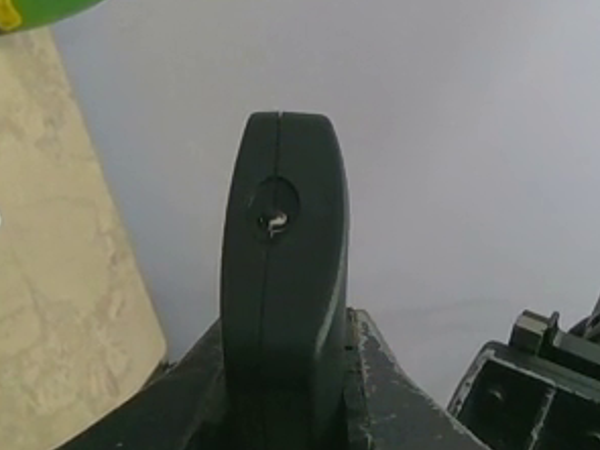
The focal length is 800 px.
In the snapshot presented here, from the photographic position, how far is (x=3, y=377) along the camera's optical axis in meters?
0.496

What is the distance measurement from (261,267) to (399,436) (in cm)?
2.3

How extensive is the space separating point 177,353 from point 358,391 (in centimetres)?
76.0

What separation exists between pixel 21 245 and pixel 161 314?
277mm

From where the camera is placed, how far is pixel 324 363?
0.084 m

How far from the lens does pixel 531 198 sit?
2.567ft

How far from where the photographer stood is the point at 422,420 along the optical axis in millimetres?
89

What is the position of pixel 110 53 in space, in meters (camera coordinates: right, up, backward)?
(-0.187, 0.170, -0.791)

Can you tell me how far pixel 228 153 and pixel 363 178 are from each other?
0.137 metres

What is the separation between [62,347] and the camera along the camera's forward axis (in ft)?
1.909

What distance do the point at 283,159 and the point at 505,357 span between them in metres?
0.157

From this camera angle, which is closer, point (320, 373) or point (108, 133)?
point (320, 373)

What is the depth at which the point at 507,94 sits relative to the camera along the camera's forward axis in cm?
76.8

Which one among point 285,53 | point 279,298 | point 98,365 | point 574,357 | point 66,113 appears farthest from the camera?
point 285,53

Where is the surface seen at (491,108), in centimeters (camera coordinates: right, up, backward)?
(18.9, 11.5, -77.1)

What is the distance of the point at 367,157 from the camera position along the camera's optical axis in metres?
0.788

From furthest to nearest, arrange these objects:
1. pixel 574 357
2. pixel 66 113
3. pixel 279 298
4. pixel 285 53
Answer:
pixel 285 53
pixel 66 113
pixel 574 357
pixel 279 298

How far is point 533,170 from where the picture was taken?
2.552 feet

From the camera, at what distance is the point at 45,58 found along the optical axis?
72.0 centimetres

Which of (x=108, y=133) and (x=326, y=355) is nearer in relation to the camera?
(x=326, y=355)

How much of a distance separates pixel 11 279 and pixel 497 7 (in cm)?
50.6

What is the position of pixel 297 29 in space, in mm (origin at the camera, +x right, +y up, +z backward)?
(-2, 192, -774)

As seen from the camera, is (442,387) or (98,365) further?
(442,387)
